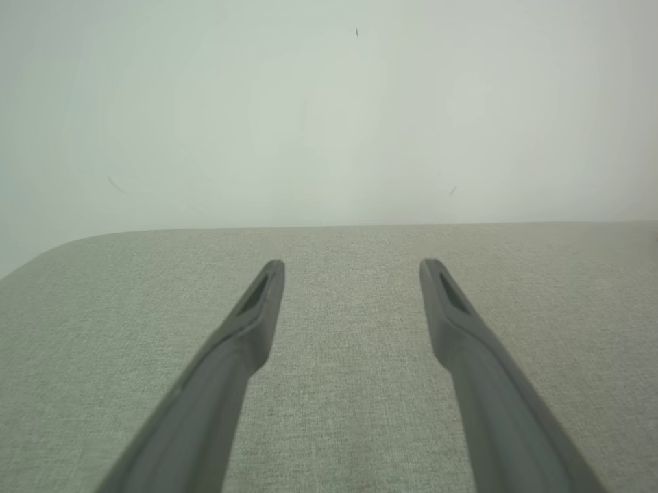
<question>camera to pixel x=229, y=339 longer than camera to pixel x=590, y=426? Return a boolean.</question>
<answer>false</answer>
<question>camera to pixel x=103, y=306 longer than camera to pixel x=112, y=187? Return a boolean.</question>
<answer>false</answer>
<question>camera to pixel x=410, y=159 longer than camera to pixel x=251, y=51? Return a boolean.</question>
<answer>true</answer>
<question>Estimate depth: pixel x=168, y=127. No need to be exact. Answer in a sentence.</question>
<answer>Relative to the camera, pixel x=168, y=127 sits at a depth of 54 centimeters.</answer>
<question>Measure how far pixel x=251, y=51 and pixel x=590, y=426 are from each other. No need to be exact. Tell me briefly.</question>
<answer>Straight-line distance, pixel x=251, y=51 to pixel x=590, y=426: 58 centimeters.</answer>
